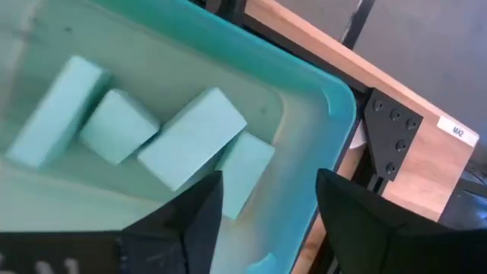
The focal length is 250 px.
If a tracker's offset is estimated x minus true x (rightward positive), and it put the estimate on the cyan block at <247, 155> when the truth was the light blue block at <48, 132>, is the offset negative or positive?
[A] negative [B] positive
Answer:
B
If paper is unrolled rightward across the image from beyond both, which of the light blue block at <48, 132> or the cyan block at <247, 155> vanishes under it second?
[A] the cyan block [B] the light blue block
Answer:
A
